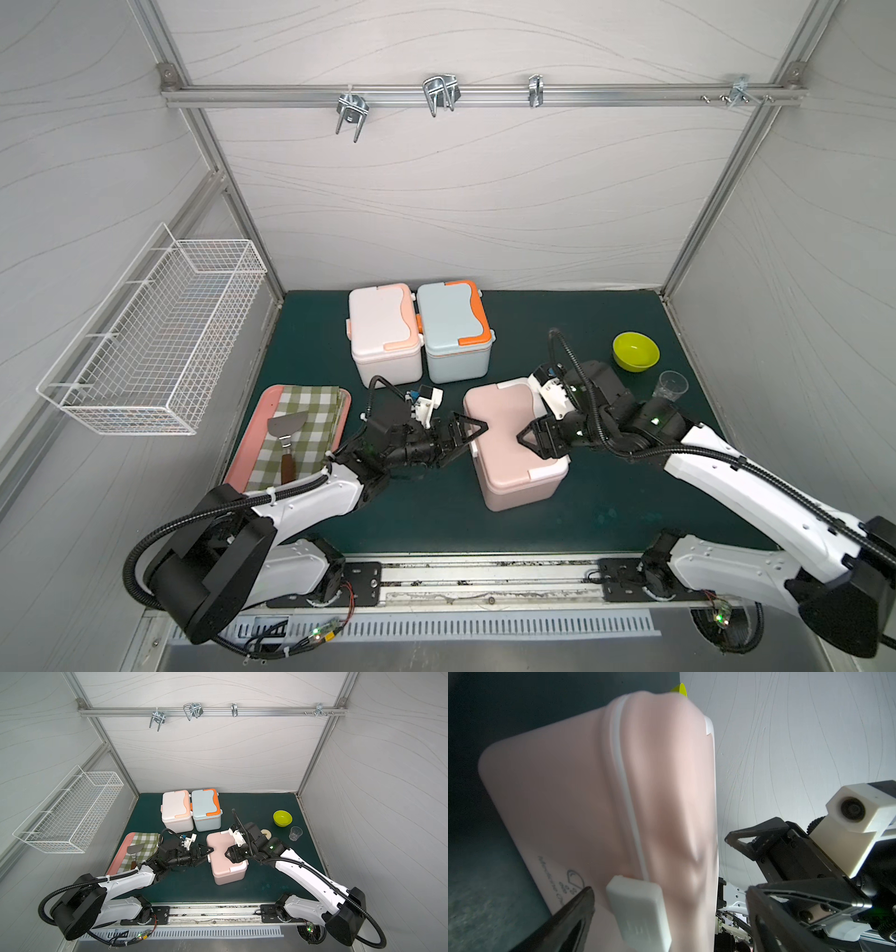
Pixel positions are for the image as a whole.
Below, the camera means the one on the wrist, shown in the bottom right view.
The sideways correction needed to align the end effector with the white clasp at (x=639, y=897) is 1.7 cm left.
